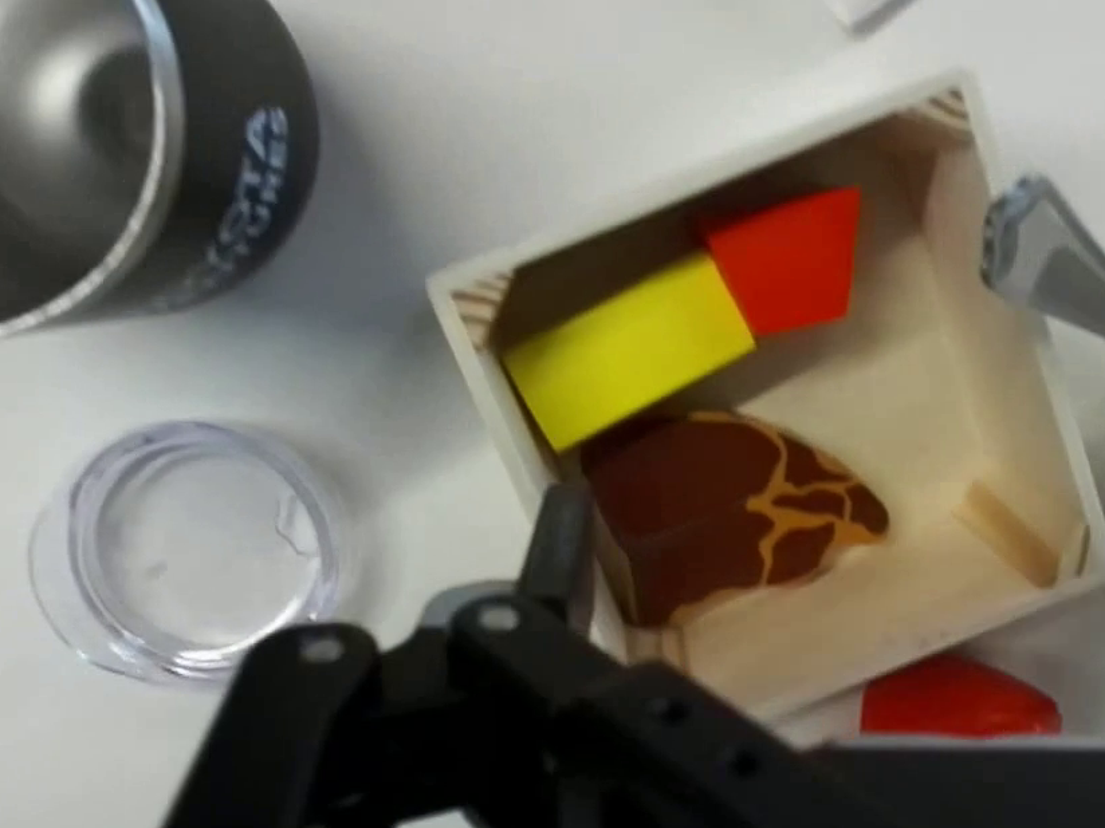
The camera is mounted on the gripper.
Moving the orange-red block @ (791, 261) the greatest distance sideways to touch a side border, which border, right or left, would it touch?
Left

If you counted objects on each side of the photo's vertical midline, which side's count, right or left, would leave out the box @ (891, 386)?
Left

